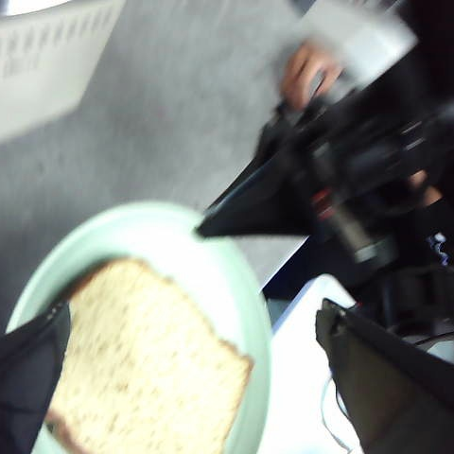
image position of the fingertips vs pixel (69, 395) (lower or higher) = Higher
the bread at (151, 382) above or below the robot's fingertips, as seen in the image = Below
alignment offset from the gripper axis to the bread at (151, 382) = Left by 0.017 m, down by 0.047 m
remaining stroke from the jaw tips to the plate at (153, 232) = 0.109 m
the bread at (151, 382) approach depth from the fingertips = 0.024 m
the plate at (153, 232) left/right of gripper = Left
